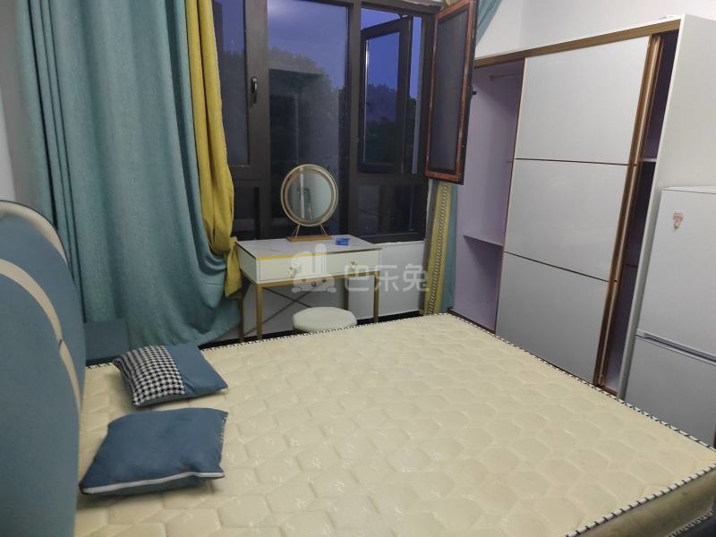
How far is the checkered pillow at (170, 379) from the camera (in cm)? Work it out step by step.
Opposite edges: (124, 384), (214, 367)
True span ≈ 36.7 cm
Apparent span = √((214 − 124)² + (384 − 367)²) = 92 px
Focal length ≈ 480 px
Depth = focal length × true span ÷ apparent span = 480 × 36.7 ÷ 92 = 191.5 cm
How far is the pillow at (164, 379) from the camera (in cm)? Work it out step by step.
Opposite edges: (115, 361), (227, 387)
True span ≈ 46.2 cm
Apparent span = √((227 − 115)² + (387 − 361)²) = 115 px
Depth = focal length × true span ÷ apparent span = 480 × 46.2 ÷ 115 = 192.8 cm
